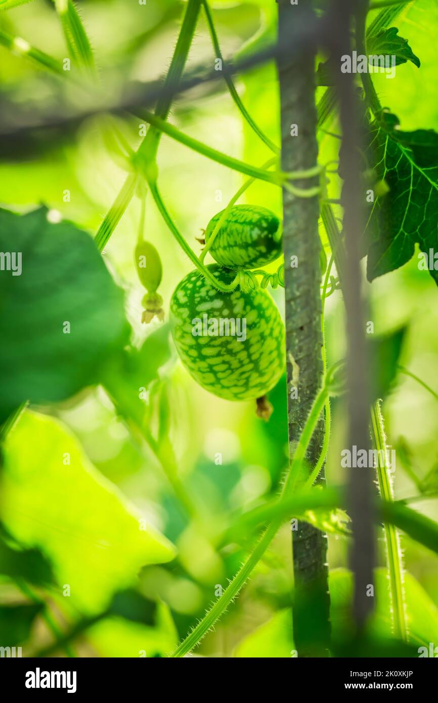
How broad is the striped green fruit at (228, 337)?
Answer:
Roughly 0.8 inches.
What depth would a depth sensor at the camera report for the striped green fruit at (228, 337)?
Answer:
Roughly 6.0 inches.
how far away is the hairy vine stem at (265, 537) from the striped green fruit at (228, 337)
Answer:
Roughly 1.5 inches.
